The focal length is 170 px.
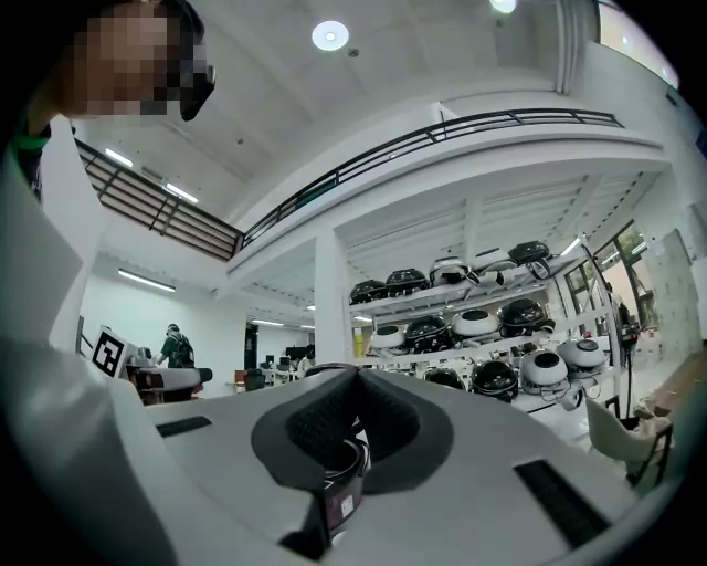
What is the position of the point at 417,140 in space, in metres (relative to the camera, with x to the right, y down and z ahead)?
(0.752, -1.882, 1.646)

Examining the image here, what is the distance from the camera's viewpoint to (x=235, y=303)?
3974 mm

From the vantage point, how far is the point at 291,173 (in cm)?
315.0

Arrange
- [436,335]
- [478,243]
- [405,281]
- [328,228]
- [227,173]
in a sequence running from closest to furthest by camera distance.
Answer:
[436,335] < [405,281] < [328,228] < [478,243] < [227,173]

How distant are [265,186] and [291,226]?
292.2 centimetres

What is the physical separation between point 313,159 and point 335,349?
3763 millimetres

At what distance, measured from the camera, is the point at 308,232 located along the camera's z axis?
1.760 meters

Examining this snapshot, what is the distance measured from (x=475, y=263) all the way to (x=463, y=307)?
655 mm

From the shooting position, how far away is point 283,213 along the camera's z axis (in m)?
2.710

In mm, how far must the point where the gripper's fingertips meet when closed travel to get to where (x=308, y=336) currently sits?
7382

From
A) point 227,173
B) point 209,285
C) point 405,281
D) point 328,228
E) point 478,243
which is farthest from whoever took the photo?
point 227,173

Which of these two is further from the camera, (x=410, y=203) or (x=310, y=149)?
(x=310, y=149)

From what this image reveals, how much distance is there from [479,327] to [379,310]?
0.917 metres

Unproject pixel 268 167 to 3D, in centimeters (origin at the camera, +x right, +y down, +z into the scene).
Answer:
(-239.3, -327.4, 360.5)

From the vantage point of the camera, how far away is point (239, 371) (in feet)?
11.143

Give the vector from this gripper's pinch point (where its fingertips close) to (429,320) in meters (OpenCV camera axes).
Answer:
(0.524, 0.173, 1.039)

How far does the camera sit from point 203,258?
94.05 inches

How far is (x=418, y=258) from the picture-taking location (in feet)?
9.172

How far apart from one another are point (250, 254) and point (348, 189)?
6.021ft

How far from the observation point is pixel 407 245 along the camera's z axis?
245.6cm

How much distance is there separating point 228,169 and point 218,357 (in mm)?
5119

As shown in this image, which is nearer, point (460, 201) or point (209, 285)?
point (460, 201)

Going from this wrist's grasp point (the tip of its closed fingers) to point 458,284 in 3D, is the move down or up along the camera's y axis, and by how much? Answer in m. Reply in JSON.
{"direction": "up", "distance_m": 0.081}

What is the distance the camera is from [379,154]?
6.329 ft

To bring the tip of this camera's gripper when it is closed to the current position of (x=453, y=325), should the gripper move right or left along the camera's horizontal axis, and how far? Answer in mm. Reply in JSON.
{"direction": "right", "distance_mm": 700}

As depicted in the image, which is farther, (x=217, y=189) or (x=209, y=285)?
(x=217, y=189)

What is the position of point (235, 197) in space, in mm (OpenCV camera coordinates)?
(-3826, -2874, 4167)
